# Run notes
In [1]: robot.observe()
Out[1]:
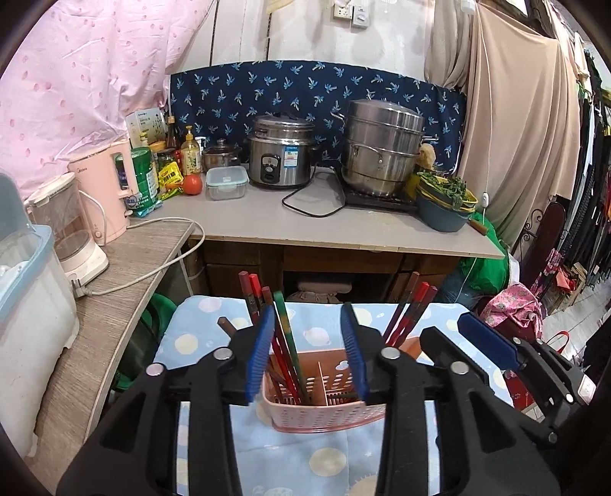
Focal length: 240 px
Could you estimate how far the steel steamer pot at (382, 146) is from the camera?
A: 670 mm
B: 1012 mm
A
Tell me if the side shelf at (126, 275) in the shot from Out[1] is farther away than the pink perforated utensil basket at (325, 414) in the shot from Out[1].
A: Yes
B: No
A
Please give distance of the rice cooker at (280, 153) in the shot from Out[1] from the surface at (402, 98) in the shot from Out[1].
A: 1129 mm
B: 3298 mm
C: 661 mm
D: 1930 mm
C
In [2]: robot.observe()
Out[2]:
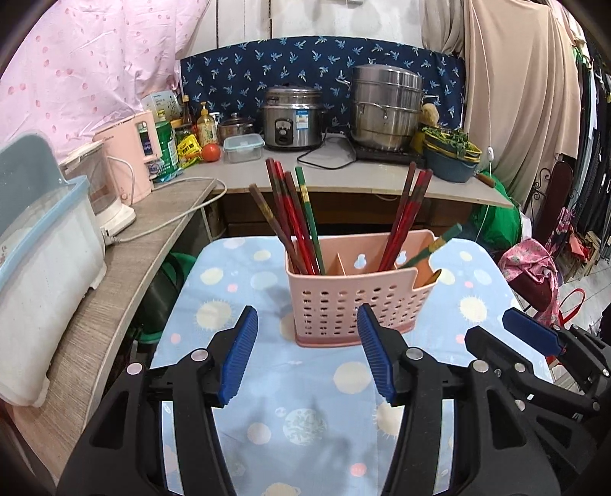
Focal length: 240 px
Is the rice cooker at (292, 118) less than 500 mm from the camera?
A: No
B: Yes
A
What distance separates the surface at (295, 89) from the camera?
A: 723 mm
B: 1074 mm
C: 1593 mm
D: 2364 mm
A
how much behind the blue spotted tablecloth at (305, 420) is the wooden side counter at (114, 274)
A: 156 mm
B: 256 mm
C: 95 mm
C
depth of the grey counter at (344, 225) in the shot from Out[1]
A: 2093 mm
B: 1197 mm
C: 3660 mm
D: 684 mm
D
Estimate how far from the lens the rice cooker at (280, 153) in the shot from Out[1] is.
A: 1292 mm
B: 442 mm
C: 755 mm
C
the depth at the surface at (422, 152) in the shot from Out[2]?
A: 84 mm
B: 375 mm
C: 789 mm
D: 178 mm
C
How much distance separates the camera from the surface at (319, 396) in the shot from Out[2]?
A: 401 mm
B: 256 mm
B
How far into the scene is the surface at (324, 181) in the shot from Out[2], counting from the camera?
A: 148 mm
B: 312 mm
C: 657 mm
C
